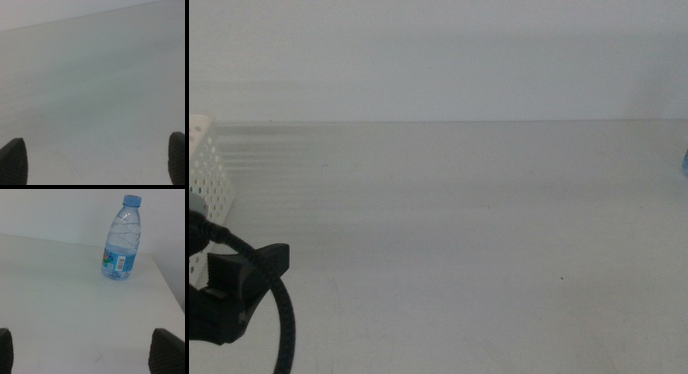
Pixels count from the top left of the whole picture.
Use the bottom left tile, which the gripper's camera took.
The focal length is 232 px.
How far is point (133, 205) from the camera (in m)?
0.424
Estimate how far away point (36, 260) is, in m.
0.522
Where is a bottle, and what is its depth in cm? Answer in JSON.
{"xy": [122, 240], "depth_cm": 44.8}
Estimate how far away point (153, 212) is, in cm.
58.6
